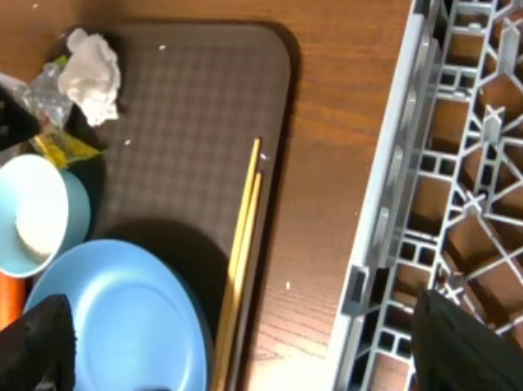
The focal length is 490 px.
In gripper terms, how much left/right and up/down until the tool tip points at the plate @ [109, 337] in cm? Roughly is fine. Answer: 13 cm to the left, then 28 cm down.
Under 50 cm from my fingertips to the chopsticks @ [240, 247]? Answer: Yes.
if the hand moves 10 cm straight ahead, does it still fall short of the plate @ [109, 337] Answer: Yes.
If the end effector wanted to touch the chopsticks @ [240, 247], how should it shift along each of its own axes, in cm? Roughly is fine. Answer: 1 cm to the left, then 18 cm down, then 28 cm forward.
